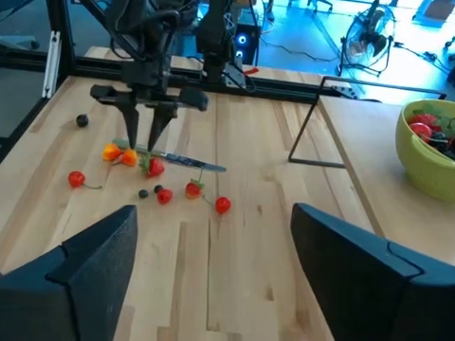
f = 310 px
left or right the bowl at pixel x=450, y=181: right
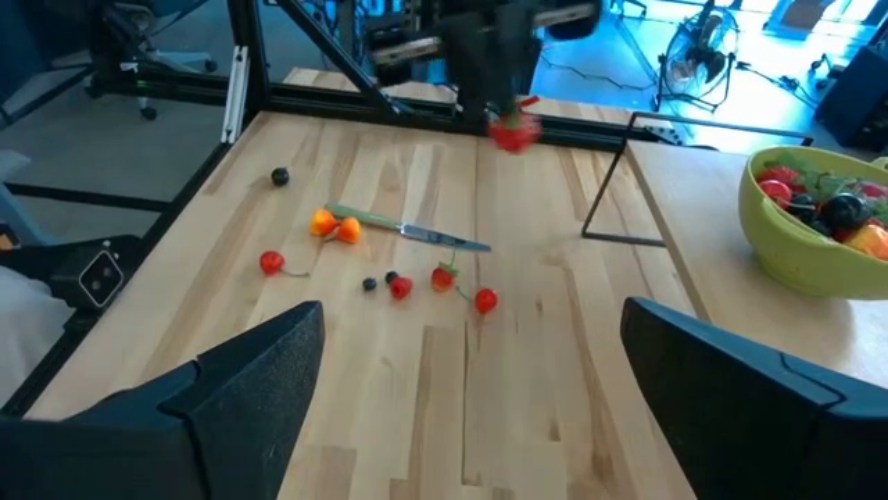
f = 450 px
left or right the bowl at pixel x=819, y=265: right
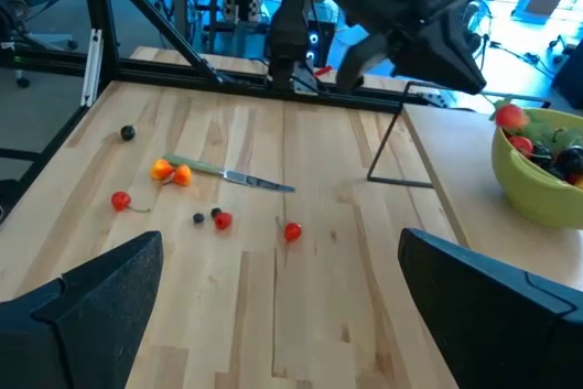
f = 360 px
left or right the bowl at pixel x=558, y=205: right
